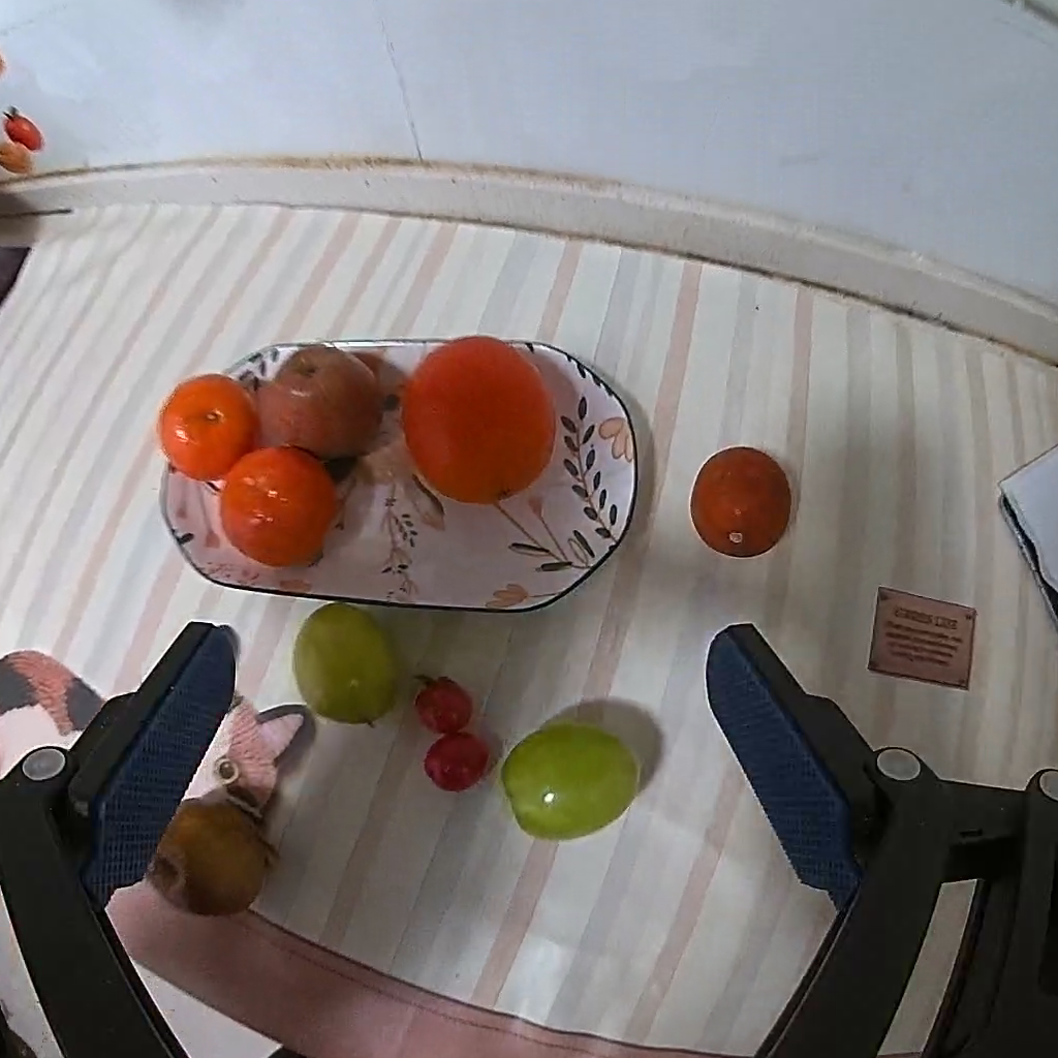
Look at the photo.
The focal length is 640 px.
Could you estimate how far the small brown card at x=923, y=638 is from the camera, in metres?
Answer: 0.284 metres or so.
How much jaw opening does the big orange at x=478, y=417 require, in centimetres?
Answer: Somewhere near 7.6 centimetres.
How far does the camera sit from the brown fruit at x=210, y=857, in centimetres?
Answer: About 24.4 centimetres from the camera.
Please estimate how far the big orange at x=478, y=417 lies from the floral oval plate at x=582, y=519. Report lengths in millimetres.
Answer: About 83 millimetres apart.
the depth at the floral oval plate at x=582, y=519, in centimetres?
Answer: I'd say 33.3 centimetres.
